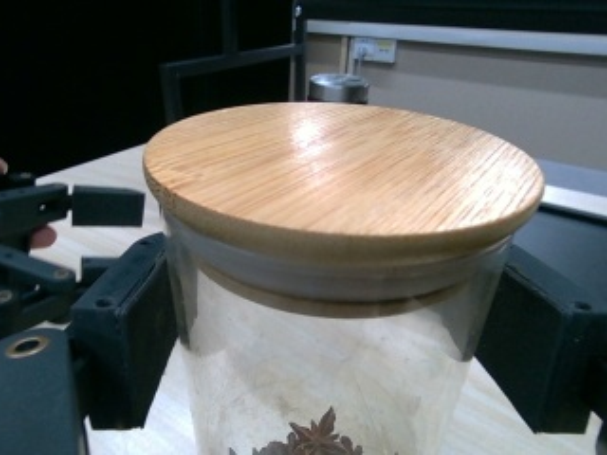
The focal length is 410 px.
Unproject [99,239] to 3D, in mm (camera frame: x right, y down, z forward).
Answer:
(-172, 10, 338)

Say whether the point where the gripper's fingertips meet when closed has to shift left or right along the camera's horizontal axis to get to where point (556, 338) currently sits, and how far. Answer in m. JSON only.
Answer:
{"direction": "right", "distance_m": 0.040}

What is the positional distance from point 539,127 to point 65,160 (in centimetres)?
154.9

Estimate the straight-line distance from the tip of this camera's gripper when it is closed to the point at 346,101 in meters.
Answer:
0.276

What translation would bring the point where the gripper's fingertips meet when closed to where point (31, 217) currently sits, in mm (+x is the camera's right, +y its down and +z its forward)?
(-142, -12, 90)

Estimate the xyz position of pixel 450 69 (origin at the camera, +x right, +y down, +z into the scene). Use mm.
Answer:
(544, -590, 1560)

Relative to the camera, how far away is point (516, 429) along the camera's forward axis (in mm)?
209

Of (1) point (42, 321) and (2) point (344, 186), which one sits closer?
(2) point (344, 186)

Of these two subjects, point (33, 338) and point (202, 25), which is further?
point (202, 25)

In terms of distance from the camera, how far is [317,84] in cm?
36.2

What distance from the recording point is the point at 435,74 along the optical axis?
159.2 cm

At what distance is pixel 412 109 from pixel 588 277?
149.3 cm

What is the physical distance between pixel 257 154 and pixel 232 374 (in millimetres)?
36

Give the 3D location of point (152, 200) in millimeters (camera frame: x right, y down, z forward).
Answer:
(-153, -28, 410)

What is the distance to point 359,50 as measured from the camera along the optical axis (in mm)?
1662

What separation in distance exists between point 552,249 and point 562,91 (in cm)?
135.3

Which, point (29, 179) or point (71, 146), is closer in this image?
point (29, 179)

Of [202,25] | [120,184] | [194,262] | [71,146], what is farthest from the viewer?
[202,25]

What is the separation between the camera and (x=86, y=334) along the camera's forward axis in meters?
0.065

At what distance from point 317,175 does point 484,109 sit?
1697 millimetres

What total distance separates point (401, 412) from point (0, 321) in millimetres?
129

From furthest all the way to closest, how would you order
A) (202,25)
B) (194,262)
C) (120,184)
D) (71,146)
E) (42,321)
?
(202,25) > (71,146) > (120,184) > (42,321) > (194,262)

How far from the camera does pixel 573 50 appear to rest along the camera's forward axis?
1.344m

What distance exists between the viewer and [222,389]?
0.067m

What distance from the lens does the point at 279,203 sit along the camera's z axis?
0.179 feet

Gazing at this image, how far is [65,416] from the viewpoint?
0.160 feet

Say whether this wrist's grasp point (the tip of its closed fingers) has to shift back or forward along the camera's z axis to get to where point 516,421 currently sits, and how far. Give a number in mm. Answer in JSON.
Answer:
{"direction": "forward", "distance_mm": 100}
